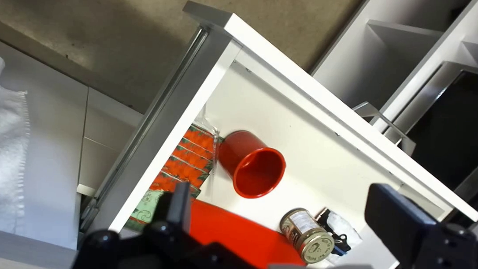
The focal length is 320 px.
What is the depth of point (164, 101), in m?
0.50
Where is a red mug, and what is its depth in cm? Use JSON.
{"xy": [260, 176], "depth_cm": 57.0}
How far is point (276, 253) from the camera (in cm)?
71.5
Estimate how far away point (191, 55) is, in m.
0.49
